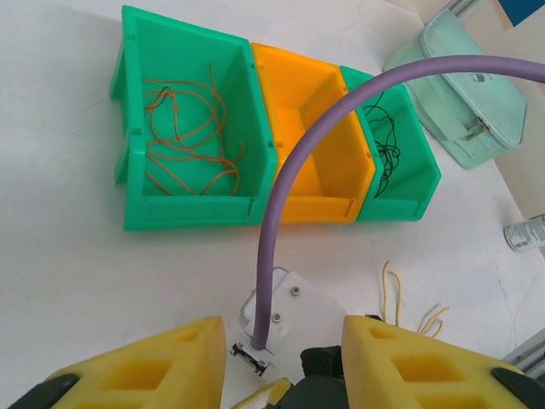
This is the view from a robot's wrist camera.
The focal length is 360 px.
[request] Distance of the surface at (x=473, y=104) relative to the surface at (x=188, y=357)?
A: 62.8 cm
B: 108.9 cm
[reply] A: 62.8 cm
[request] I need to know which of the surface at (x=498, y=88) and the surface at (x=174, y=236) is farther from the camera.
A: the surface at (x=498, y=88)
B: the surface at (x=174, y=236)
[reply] A: the surface at (x=498, y=88)
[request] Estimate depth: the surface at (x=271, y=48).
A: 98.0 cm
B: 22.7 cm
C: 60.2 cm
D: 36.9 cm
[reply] D: 36.9 cm
